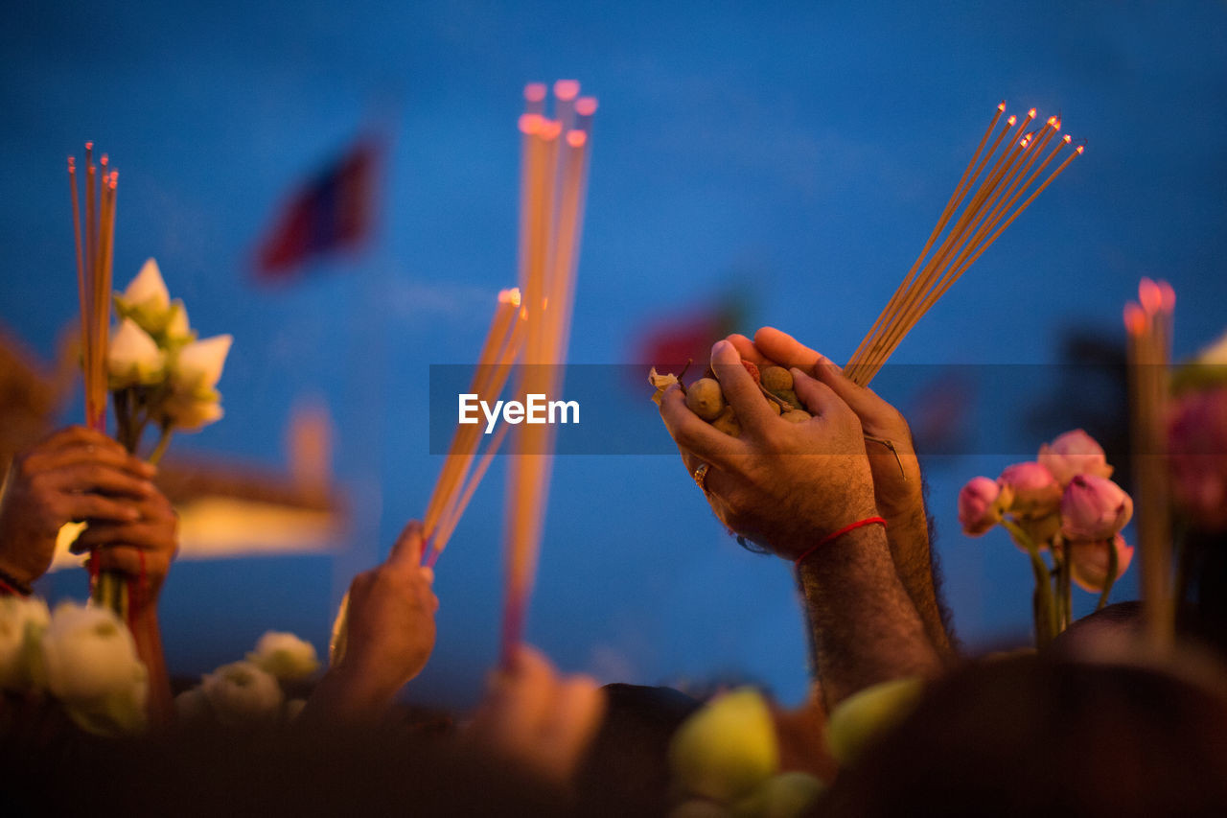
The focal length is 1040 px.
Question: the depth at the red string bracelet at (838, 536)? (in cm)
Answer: Approximately 63.6 centimeters.

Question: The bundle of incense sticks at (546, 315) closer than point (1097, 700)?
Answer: No.

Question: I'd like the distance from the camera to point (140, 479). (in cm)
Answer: Approximately 65.1 centimeters.

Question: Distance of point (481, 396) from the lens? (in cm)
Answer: That's 68.4 centimeters.

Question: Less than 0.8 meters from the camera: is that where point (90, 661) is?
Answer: Yes.

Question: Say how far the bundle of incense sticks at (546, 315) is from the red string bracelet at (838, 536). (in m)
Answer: Close to 0.222 meters.

